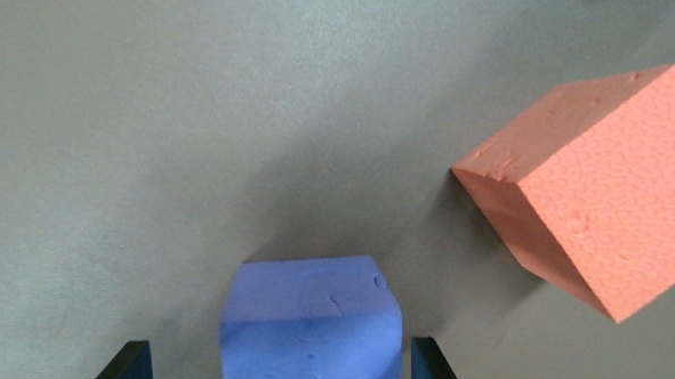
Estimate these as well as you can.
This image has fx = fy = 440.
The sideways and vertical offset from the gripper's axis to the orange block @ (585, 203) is 9.6 cm to the right and 5.6 cm up.
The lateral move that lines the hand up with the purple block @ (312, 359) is 1.1 cm to the right.
